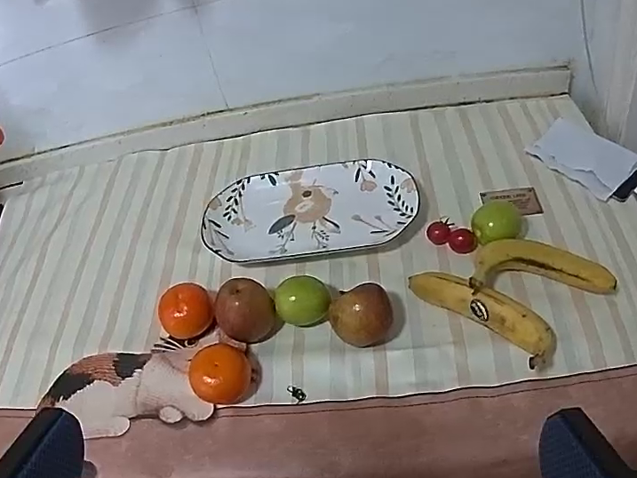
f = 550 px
[request] Measured lengthwise in real life, which is shorter, the oval plate near (x=337, y=207) or the brownish fruit near (x=242, y=303)?
[reply] the brownish fruit
[request] Pretend the robot grabs the curved banana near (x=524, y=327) and brings it to the brownish fruit near (x=242, y=303). Does the gripper carry it left or right in the frame?
[reply] left
[request] Which way, left or right, should the curved banana be dragged across the image to reach the oval plate near (x=337, y=207)?
[reply] left
[request] From the camera's view, does the curved banana sit to the right or to the left of the green fruit near (x=302, y=298)?
[reply] right
[request] can you tell me if the curved banana is down or up from the oval plate near (x=337, y=207) in the picture?
[reply] down
[request] To head to the green fruit near (x=302, y=298), should the oval plate near (x=337, y=207) move down or up in the image?
[reply] down
